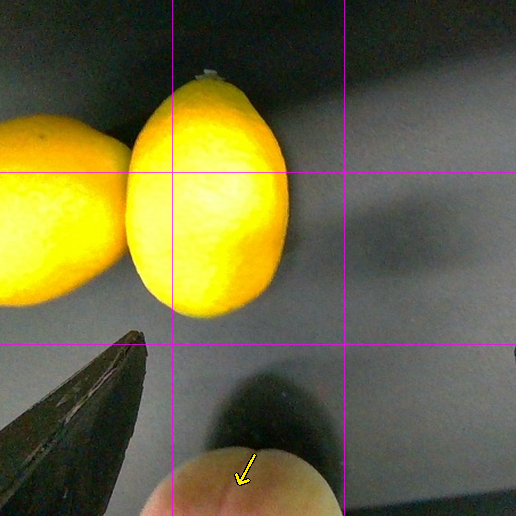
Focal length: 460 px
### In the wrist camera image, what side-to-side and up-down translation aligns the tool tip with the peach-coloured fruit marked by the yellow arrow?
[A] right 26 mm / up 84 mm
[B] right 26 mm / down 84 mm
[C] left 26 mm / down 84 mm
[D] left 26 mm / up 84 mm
[C] left 26 mm / down 84 mm

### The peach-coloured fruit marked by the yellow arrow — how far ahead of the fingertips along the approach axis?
22 mm

